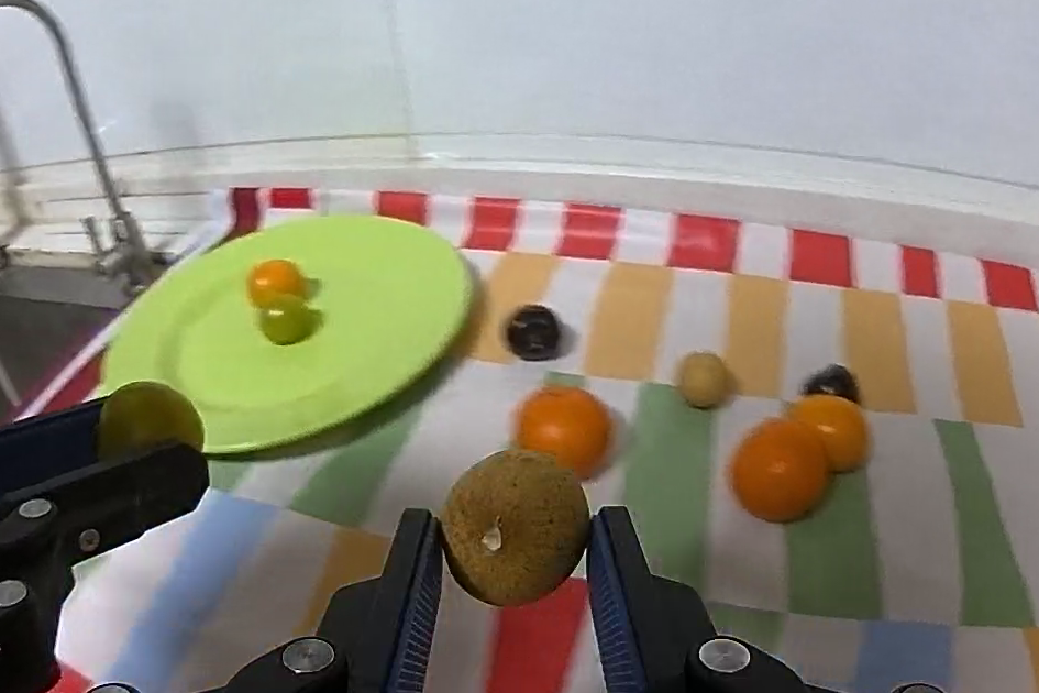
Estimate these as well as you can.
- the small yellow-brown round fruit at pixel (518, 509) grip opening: 2.5 cm
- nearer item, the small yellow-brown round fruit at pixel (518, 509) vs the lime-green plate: The small yellow-brown round fruit
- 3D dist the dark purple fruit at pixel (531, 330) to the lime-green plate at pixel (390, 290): 10.4 cm
